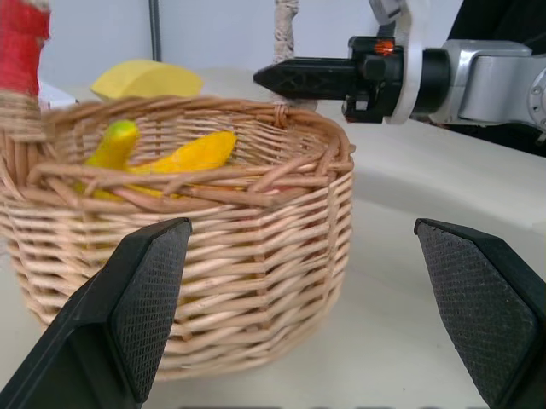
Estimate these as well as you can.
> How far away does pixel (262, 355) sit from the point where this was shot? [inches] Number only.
6.7
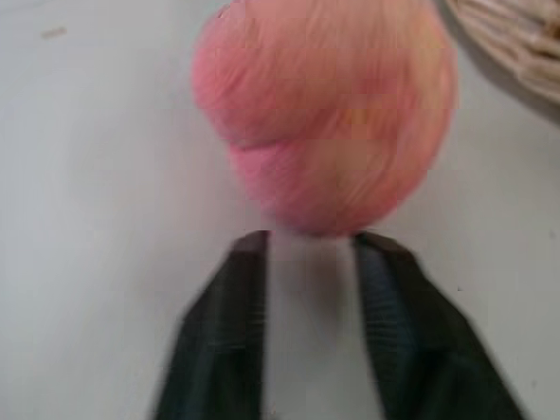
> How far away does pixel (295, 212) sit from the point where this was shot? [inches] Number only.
3.5
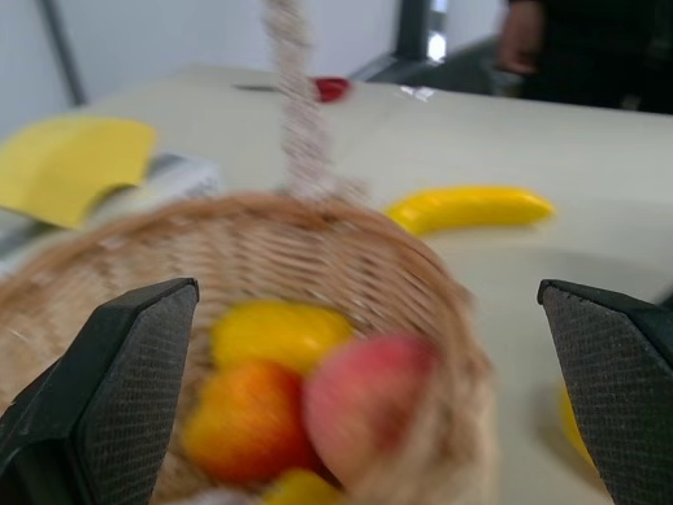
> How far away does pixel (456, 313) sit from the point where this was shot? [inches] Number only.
6.6
